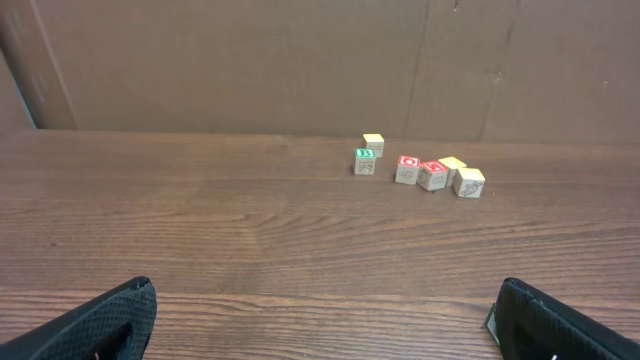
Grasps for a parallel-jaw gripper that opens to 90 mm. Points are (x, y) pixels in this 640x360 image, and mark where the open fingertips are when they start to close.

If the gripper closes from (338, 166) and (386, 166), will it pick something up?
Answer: Yes

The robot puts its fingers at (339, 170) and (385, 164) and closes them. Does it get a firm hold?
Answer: Yes

